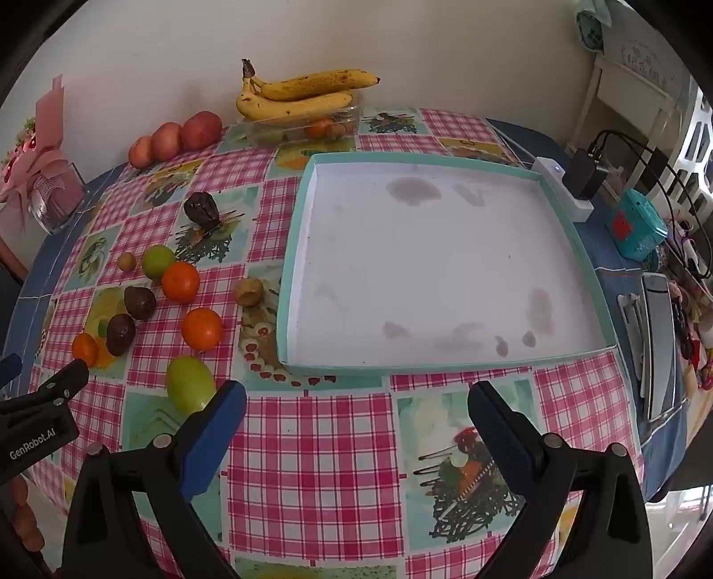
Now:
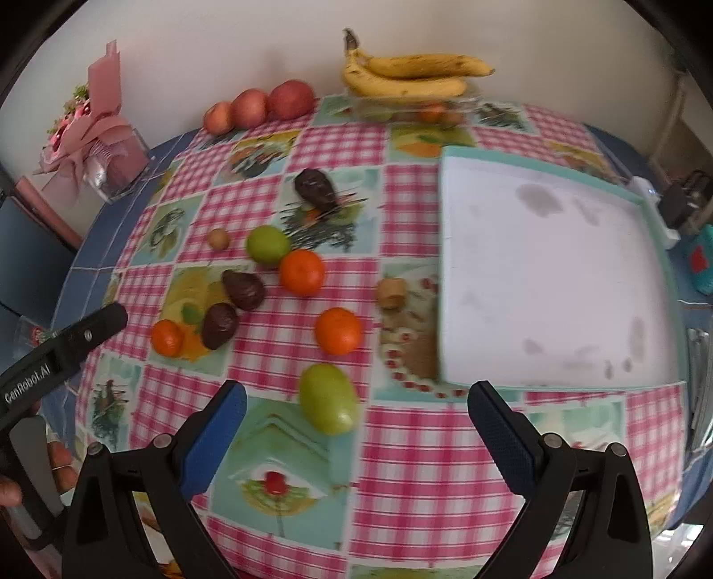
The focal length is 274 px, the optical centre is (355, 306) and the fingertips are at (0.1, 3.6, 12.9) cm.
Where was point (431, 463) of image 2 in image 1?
[291, 452]
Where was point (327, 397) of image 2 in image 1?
[184, 383]
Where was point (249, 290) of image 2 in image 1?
[140, 300]
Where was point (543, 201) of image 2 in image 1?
[417, 191]
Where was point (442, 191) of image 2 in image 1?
[306, 196]
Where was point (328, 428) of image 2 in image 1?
[187, 413]
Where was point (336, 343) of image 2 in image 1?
[197, 339]
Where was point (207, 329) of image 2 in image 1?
[110, 337]
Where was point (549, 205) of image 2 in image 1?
[425, 194]
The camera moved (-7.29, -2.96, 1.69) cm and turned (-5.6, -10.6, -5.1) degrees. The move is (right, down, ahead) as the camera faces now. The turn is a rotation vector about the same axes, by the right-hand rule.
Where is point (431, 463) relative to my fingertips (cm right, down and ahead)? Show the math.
Same point in image 1: (291, 452)
Lens distortion: too large to triangulate
Depth ≈ 16.4 cm
Right of the camera ≈ 5.4 cm
Down from the camera ≈ 11.1 cm
Offset = (right, down, depth) - fingertips = (5.4, 11.1, 16.4) - (0.1, 3.6, 12.9) = (5.3, 7.5, 3.5) cm
Between the fingers? no
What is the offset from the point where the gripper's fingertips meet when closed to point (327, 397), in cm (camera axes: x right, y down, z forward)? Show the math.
Same point in image 1: (184, 383)
Lens distortion: too large to triangulate
Depth ≈ 16.4 cm
Right of the camera ≈ -1.7 cm
Down from the camera ≈ 5.7 cm
Offset = (right, down, depth) - fingertips = (-1.7, 5.7, 16.4) - (0.1, 3.6, 12.9) = (-1.8, 2.1, 3.5) cm
Between the fingers? no
